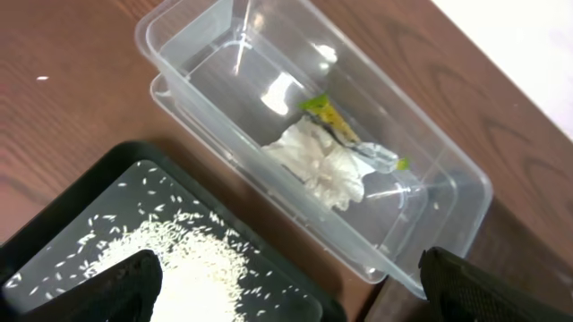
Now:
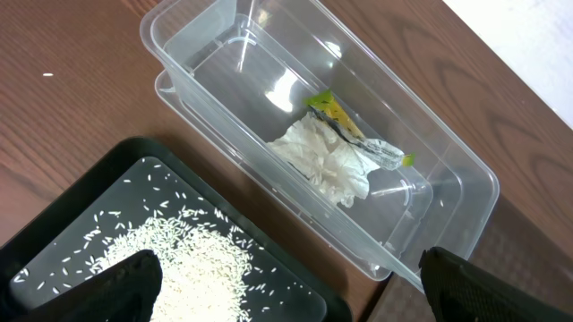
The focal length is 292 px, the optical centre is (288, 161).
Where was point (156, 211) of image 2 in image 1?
[151, 215]
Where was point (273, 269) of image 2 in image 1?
[268, 273]
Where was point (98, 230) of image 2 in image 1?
[92, 234]
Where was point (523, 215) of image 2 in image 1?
[516, 217]
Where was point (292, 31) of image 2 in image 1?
[287, 36]
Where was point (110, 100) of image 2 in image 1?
[105, 104]
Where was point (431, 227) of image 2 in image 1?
[426, 230]
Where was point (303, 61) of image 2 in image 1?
[298, 65]
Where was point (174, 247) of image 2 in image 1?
[169, 251]
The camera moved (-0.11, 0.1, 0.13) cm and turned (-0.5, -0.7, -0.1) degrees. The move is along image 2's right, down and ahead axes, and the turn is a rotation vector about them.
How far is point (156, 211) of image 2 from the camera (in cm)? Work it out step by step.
Match in image 1: (151, 215)
Lens distortion: small
Corrected for the turn = (151, 215) rotated by (0.5, 0.7, 0.1) degrees = (155, 212)
Disparity in x = 155 - 156 = -1 px, too small to triangulate
Depth by eye ≈ 27.9 cm
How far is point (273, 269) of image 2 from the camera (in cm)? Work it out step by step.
Match in image 1: (268, 273)
Lens distortion: small
Corrected for the turn = (268, 273) rotated by (0.5, 0.7, 0.1) degrees = (271, 270)
Disparity in x = 271 - 273 = -2 px, too small to triangulate
Depth by eye ≈ 29.9 cm
